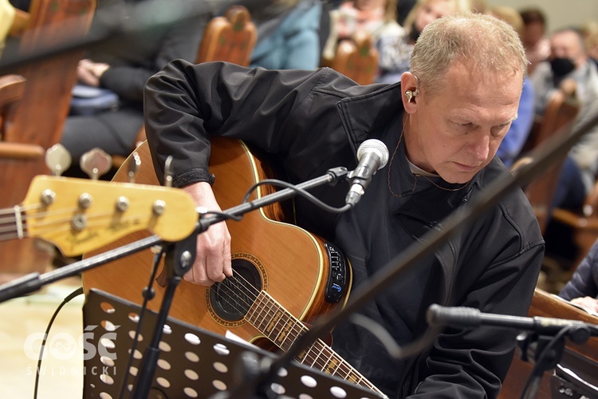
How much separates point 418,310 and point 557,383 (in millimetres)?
437

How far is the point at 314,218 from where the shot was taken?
440cm

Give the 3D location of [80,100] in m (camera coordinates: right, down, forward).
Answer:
(-1.14, -0.52, 7.70)

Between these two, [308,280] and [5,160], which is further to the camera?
[5,160]

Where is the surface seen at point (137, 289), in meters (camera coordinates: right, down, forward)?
(-0.49, 0.27, 4.42)

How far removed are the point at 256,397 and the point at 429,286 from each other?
1.77 m

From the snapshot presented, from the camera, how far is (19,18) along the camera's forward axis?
6.62 m

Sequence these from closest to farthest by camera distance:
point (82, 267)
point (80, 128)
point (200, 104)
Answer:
point (82, 267) → point (200, 104) → point (80, 128)

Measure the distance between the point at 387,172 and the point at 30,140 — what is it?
9.67 ft

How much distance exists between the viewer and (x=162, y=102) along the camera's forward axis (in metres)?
4.31

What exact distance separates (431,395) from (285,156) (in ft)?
3.67

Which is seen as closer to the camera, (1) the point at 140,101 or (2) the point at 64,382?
(2) the point at 64,382

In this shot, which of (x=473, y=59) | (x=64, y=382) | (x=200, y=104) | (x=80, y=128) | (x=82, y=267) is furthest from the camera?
(x=80, y=128)

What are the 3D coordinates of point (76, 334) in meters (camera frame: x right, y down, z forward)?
(-0.98, 0.59, 6.45)

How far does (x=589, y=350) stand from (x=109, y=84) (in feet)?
13.4

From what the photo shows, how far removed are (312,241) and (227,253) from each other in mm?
259

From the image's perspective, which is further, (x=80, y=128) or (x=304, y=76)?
(x=80, y=128)

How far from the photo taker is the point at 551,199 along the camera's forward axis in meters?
9.95

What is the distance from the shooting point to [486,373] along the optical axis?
375 cm

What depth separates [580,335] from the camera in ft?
8.02

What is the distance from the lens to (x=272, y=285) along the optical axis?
13.4 feet

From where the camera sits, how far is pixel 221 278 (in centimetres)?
396

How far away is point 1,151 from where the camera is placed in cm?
645
